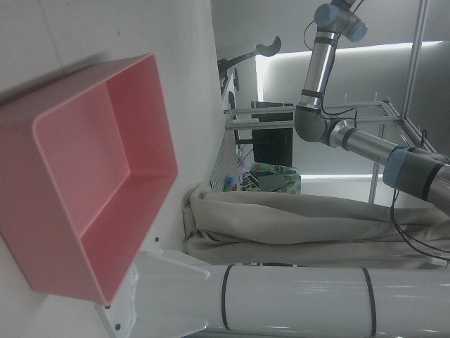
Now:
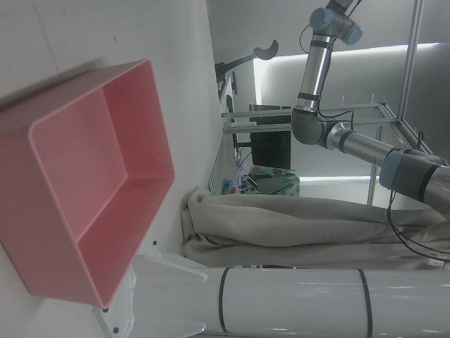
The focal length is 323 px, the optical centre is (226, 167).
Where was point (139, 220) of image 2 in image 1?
[142, 216]
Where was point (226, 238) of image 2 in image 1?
[227, 235]
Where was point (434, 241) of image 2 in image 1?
[438, 240]
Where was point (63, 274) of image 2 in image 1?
[66, 271]
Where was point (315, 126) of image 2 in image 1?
[318, 123]
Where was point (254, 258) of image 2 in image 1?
[255, 256]
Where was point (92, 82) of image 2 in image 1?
[96, 75]
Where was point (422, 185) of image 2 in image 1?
[426, 184]
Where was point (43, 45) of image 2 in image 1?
[47, 38]
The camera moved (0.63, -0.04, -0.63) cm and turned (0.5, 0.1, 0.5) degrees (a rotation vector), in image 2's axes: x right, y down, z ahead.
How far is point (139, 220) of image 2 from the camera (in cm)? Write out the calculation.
Match in image 1: (142, 216)
Lens distortion: small
Corrected for the turn = (142, 216) rotated by (-0.5, -0.1, -0.5) degrees = (142, 220)
Disparity in x = 142 - 139 = 3 px, too small to triangulate
Depth ~ 53.6 cm
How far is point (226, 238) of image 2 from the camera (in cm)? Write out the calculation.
Match in image 1: (227, 235)
Lens distortion: small
Corrected for the turn = (227, 235) rotated by (-0.5, -0.1, -0.5) degrees = (227, 238)
Disparity in x = 227 - 226 = 1 px, too small to triangulate
Depth ~ 101.7 cm
